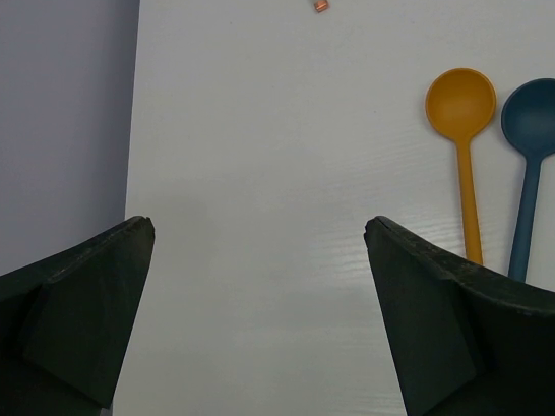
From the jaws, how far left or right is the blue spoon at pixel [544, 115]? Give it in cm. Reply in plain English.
Centering the tool tip on the blue spoon at pixel [544, 115] calls for a sideways translation of 16.7 cm to the right.

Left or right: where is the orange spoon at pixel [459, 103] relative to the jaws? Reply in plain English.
To line up with the orange spoon at pixel [459, 103], the gripper must shift right.

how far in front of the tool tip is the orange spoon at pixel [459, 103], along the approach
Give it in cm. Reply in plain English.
Along the tool axis, the orange spoon at pixel [459, 103] sits beyond the tool tip by 11.6 cm.

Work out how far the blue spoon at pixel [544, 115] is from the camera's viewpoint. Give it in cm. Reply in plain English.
The blue spoon at pixel [544, 115] appears at a camera distance of 23.3 cm.

